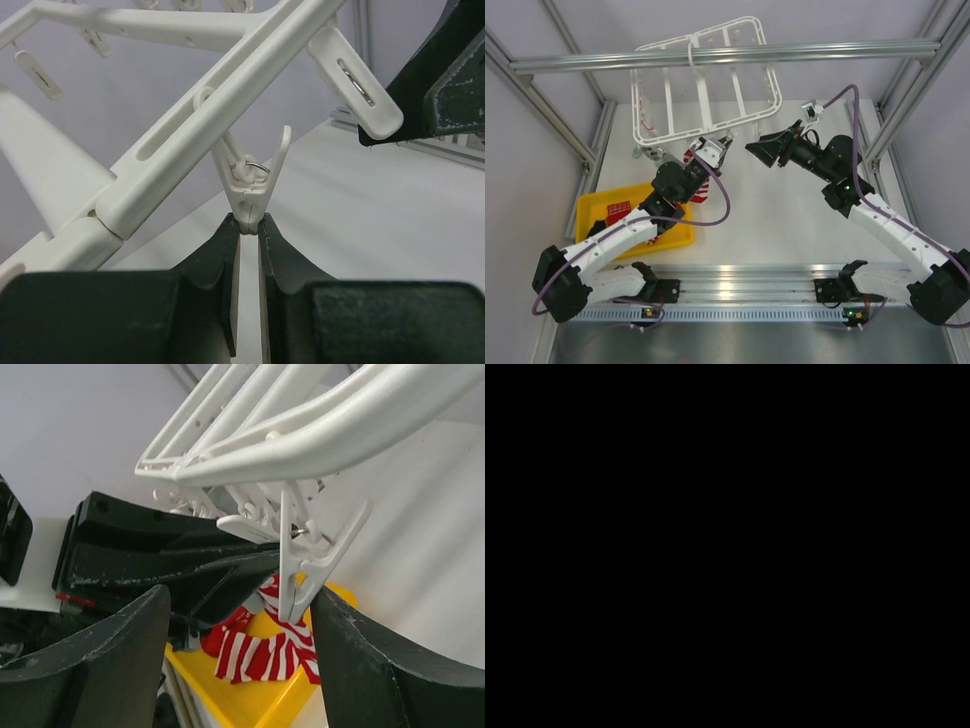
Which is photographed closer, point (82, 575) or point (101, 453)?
point (82, 575)

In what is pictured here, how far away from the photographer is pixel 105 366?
24.68 inches

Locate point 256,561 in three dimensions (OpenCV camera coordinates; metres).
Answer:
(0.008, 0.009, 0.209)

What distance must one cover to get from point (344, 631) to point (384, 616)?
1.535 ft

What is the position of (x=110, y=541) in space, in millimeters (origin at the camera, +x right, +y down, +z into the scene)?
(-76, -3, 214)

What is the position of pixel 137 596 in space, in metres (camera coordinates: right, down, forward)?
(-0.058, 0.028, 0.205)

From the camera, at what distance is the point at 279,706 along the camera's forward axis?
47.0cm

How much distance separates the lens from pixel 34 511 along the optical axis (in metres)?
0.67

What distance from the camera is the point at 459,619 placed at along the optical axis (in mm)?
457

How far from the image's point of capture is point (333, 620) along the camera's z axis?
11.1cm

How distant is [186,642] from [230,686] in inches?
15.83

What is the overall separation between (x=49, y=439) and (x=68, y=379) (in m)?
0.10

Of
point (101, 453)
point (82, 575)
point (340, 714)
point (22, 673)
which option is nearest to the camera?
point (22, 673)

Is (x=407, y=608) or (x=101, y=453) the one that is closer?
(x=407, y=608)

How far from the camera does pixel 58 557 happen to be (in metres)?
0.20

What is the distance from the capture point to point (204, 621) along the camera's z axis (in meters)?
0.23

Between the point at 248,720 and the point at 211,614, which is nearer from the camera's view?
the point at 211,614

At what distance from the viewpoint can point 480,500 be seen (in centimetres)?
55.3

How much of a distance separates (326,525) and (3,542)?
0.62 metres

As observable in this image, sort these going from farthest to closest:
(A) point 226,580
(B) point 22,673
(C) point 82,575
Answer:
(A) point 226,580 > (C) point 82,575 > (B) point 22,673

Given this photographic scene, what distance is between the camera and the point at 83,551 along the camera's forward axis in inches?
7.58

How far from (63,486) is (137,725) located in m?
0.66

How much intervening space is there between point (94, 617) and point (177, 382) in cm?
58.4
